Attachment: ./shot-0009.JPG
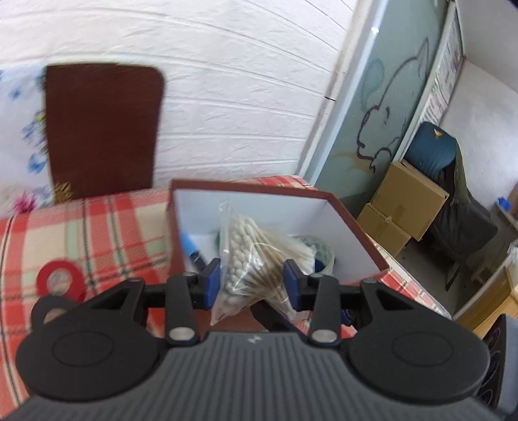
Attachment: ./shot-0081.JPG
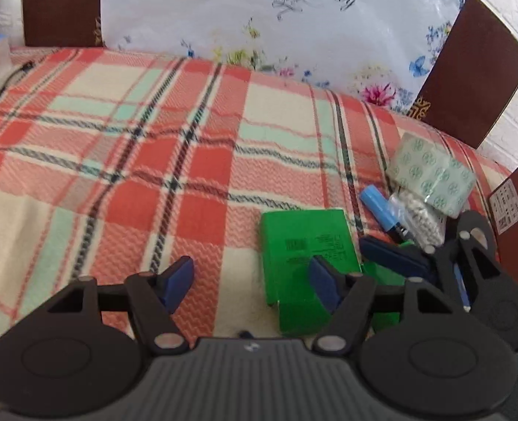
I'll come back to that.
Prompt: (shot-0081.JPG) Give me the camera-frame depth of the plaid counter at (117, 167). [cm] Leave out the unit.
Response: 18.0

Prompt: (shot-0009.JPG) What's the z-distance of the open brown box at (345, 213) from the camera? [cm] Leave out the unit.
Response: 38.6

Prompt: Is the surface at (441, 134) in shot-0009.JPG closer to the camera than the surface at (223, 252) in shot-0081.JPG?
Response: No

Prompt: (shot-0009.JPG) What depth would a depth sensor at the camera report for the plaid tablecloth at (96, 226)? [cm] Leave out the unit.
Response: 31.7

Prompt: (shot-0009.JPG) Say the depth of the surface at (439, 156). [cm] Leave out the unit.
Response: 110.4

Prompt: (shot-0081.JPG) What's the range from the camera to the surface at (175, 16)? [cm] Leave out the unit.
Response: 26.9

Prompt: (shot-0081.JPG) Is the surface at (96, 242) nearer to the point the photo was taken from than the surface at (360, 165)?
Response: Yes

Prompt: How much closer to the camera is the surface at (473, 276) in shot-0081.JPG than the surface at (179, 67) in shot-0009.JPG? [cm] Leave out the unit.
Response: 24.6

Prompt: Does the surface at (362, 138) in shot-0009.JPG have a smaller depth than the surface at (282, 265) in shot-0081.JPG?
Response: No

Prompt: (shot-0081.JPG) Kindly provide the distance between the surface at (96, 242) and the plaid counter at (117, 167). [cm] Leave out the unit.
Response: 6.0

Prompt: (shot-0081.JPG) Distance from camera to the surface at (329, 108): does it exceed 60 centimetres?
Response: No

